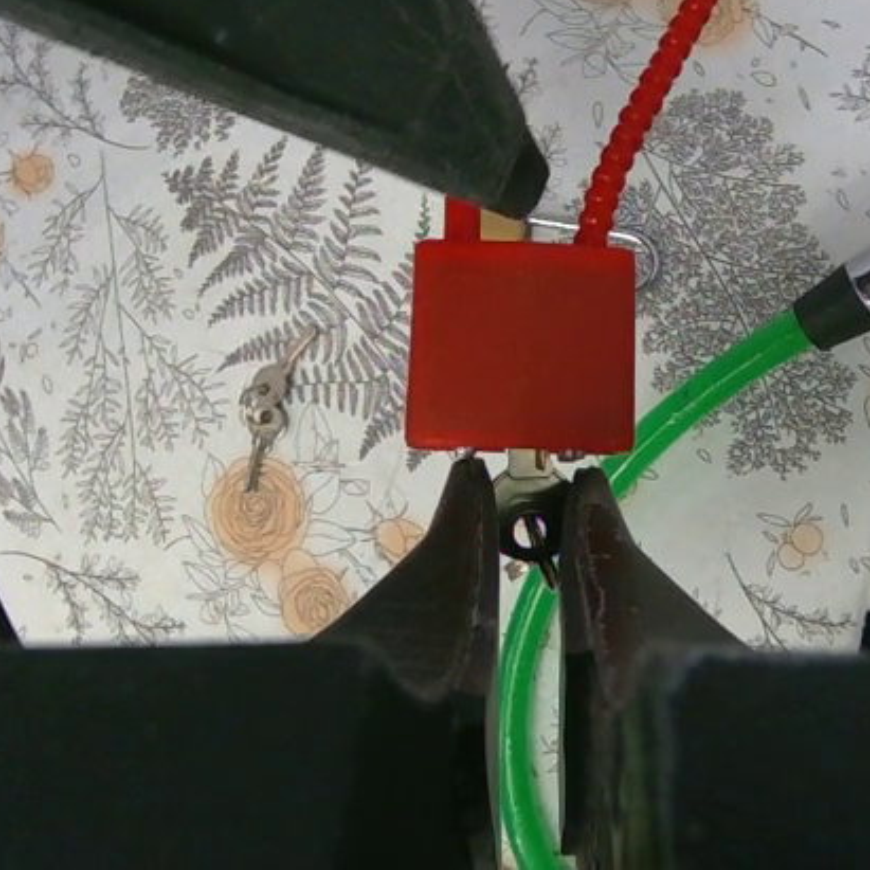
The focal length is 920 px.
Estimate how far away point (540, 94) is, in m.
0.325
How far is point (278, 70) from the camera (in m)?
0.105
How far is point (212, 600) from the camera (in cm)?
33.5
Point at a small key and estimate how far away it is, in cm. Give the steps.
Location: (267, 384)
Edge pixels: (254, 408), (305, 333)
Size in the image = √((305 − 254)² + (408 − 333)²) = 91 px
Physical size ≈ 3.4 cm
Depth = focal length × physical size ÷ size in the image = 920 × 3.4 ÷ 91 = 34.4 cm
